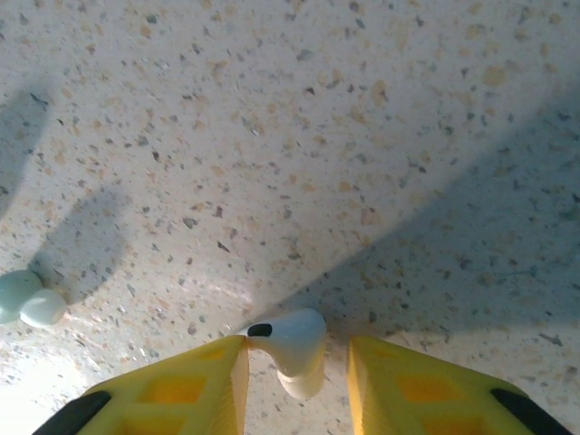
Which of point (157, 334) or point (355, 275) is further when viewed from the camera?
point (157, 334)

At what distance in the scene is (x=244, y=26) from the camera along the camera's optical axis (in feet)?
0.288

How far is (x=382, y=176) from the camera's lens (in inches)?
3.41

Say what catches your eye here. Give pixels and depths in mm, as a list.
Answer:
- white earbud (292, 347): 89 mm

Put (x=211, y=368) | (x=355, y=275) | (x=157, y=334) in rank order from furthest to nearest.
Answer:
(x=157, y=334) → (x=355, y=275) → (x=211, y=368)

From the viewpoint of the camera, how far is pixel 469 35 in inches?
2.99

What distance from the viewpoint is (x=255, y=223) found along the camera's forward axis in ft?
0.321

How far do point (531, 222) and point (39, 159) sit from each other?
0.139m

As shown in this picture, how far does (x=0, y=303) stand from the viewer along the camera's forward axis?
0.112 metres

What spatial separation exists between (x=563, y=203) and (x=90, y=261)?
13.2 cm

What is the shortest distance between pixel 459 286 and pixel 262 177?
0.185 ft

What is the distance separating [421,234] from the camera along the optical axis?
0.087 meters

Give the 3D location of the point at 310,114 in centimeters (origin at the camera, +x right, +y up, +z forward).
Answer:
(0.5, 2.5, 8.8)

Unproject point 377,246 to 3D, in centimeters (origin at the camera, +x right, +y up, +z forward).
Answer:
(2.2, -0.7, 9.1)

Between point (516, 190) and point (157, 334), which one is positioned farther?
point (157, 334)

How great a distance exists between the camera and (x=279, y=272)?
99 mm

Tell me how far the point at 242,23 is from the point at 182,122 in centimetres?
2.9

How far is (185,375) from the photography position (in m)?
0.071
